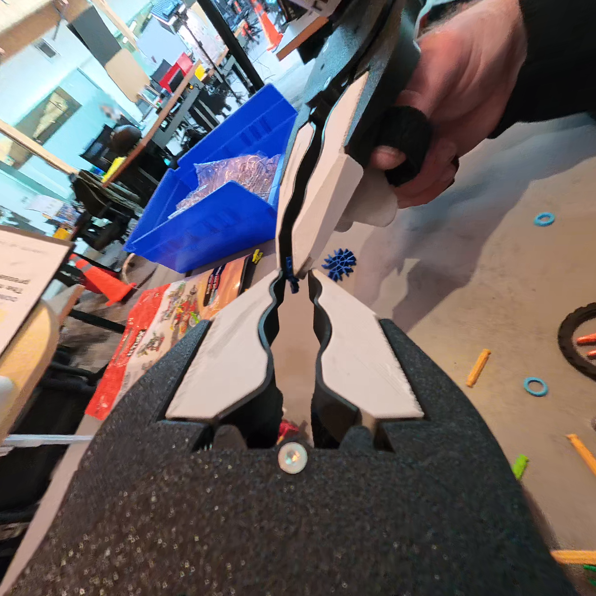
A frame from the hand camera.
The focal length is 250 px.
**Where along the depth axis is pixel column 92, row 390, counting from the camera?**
1.07 metres.

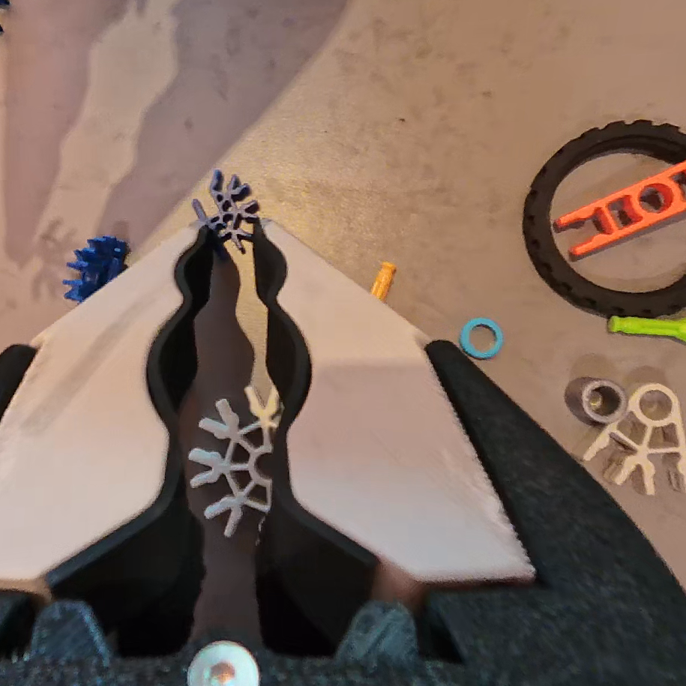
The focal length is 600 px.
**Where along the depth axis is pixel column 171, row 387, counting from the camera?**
0.10 metres.

